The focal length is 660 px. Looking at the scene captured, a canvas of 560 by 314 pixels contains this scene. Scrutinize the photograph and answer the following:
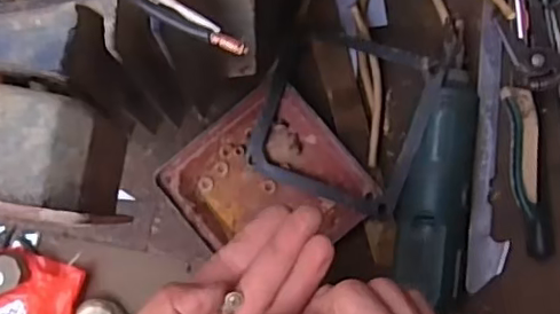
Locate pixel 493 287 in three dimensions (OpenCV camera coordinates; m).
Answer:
(0.159, 0.097, 0.490)

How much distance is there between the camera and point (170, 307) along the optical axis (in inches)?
13.23

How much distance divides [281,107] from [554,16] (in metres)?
0.22

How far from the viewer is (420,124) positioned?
0.47 metres

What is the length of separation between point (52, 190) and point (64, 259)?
3.682 feet

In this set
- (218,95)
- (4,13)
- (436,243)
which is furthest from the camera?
(218,95)

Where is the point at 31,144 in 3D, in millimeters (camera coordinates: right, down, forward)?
(-92, -4, 246)

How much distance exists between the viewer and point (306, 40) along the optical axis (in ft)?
1.66

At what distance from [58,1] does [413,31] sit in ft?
1.09

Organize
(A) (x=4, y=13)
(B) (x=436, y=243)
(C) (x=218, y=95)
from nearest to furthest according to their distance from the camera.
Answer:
(A) (x=4, y=13), (B) (x=436, y=243), (C) (x=218, y=95)

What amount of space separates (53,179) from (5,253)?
3.728ft

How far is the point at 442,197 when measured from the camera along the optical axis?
18.01 inches

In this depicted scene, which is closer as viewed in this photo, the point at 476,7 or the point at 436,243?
the point at 436,243

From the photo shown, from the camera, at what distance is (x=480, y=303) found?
49.2cm

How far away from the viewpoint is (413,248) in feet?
1.51

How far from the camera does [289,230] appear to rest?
1.113ft

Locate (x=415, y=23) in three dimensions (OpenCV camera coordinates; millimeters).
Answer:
(106, -104, 519)

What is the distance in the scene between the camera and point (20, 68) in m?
0.25

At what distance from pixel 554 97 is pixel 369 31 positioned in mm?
150

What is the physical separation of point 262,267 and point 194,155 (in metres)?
0.17

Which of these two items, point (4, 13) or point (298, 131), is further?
point (298, 131)

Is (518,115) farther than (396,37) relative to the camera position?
No

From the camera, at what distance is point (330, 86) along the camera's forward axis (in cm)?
50.7
